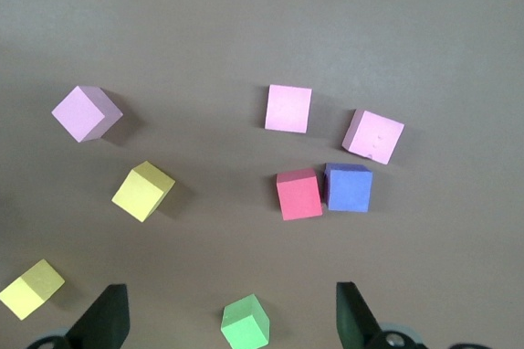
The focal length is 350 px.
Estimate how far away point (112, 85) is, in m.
0.569
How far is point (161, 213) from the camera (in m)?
0.606
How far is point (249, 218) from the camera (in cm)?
59.6
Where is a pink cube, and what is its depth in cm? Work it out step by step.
Position in the image: (298, 189)
Edges: (279, 197), (319, 191)
Span in pixels = sqrt((319 - 279)^2 + (197 - 191)^2) = 40 px
Physical span ≈ 5.9 cm
Depth = focal length * physical span / span in pixels = 350 * 5.9 / 40 = 51.6 cm
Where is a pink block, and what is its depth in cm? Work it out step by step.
Position in the image: (373, 134)
Edges: (349, 127), (395, 145)
Span in pixels = sqrt((395 - 349)^2 + (145 - 127)^2) = 49 px
Physical span ≈ 7.0 cm
Depth = focal length * physical span / span in pixels = 350 * 7.0 / 49 = 50.0 cm
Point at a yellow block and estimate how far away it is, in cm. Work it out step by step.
Position in the image: (146, 186)
Edges: (127, 212), (158, 169)
Span in pixels = sqrt((158 - 127)^2 + (212 - 169)^2) = 53 px
Physical span ≈ 8.3 cm
Depth = focal length * physical span / span in pixels = 350 * 8.3 / 53 = 54.8 cm
